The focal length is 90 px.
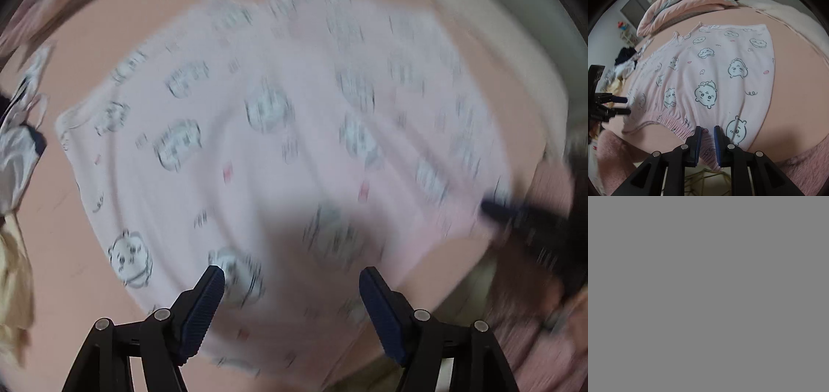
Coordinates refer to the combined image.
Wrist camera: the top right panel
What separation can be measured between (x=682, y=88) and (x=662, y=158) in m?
0.133

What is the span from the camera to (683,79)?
0.592 feet

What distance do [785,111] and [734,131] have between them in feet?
0.287

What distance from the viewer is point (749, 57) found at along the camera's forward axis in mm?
162

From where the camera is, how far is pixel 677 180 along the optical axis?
4.2 centimetres

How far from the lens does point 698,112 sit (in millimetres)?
149

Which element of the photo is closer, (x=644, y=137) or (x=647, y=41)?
(x=644, y=137)

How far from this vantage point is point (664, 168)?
61 millimetres

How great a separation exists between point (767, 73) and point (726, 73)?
0.079 m

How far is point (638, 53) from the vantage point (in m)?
0.477

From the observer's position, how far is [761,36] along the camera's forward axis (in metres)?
0.184

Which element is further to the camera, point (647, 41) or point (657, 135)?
point (647, 41)

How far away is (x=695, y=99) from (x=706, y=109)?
0.091 feet

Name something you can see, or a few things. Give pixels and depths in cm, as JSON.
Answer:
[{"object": "garment", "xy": [708, 72], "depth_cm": 17.0}]

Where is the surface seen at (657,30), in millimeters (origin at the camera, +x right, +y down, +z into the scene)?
(-549, -785, 664)

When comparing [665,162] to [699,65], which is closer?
[665,162]

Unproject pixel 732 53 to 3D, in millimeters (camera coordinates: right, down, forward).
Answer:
(50, -106, 175)

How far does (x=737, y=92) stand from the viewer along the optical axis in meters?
0.140
